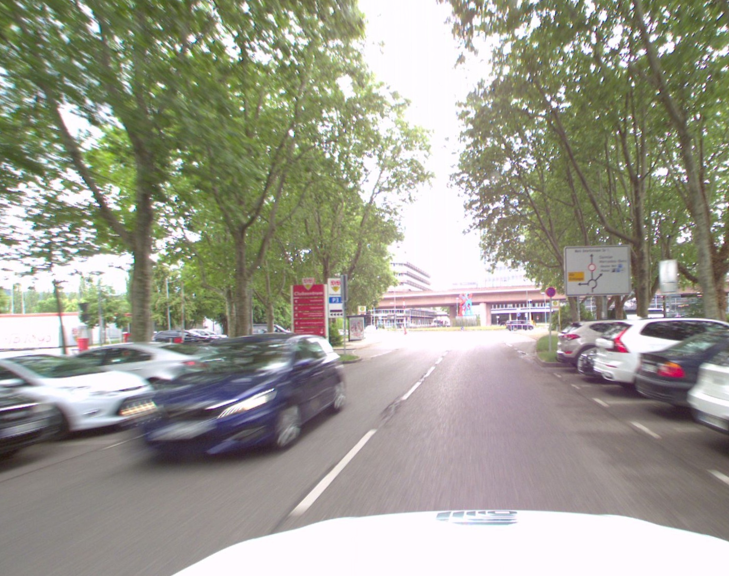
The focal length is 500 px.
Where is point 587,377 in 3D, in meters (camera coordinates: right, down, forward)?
(6.09, 2.41, 12.59)

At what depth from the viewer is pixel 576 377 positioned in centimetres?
1265

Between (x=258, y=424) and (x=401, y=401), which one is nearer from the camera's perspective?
(x=258, y=424)

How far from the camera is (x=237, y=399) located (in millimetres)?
6670

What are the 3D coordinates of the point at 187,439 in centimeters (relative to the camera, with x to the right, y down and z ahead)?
(-207, 186, 666)

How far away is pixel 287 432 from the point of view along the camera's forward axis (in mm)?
7007

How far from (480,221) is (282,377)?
25.1 m

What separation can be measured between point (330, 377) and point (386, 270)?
191 feet

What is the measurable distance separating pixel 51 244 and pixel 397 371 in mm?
16867

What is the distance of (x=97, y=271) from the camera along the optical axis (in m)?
29.3

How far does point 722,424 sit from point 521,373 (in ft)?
32.1

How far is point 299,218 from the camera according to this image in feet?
119

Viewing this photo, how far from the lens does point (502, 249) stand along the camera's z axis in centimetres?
3426

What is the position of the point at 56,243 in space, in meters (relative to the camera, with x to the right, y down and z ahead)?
(-14.10, -1.97, 27.77)

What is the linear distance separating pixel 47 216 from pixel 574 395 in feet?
77.6

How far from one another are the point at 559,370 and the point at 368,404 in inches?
313

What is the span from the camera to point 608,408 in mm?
7985

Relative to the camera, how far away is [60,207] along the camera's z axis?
931 inches

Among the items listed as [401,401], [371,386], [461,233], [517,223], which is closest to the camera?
[401,401]

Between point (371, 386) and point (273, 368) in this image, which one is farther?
point (371, 386)

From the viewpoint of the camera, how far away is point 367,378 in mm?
15191

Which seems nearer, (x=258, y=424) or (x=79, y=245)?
(x=258, y=424)

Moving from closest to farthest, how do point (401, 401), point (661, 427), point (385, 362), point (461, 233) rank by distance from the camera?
point (661, 427) → point (401, 401) → point (385, 362) → point (461, 233)
